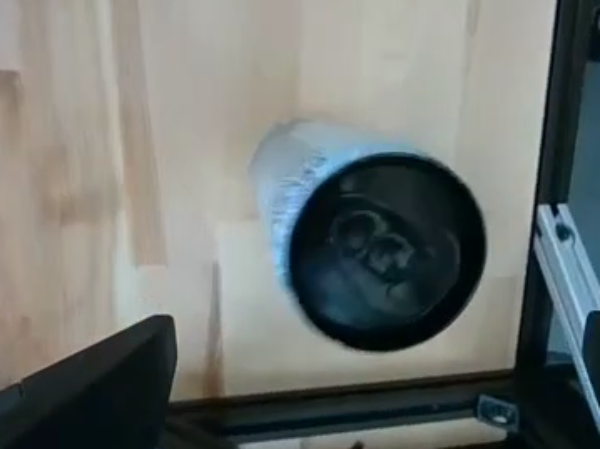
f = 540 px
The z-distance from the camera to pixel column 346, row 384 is 32 centimeters.
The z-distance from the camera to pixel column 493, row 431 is 33 centimeters.
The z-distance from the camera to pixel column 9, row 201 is 27 centimeters.
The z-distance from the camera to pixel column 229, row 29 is 27 centimeters.
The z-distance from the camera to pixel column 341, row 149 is 14 centimeters.
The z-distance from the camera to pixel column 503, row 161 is 30 centimeters.
